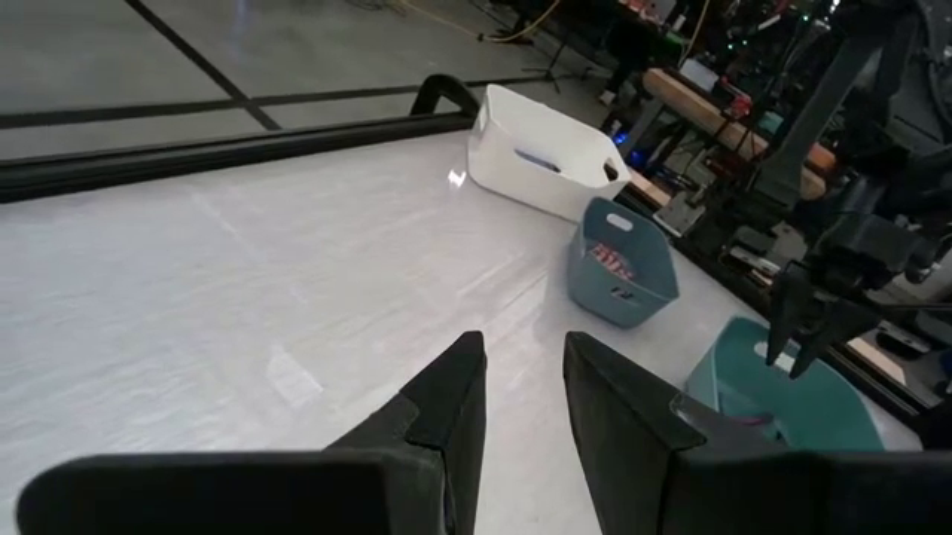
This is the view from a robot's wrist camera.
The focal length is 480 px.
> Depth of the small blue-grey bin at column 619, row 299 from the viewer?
Approx. 49.5 cm
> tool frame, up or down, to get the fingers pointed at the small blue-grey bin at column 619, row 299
Down
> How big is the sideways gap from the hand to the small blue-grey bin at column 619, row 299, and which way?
13.1 cm to the right
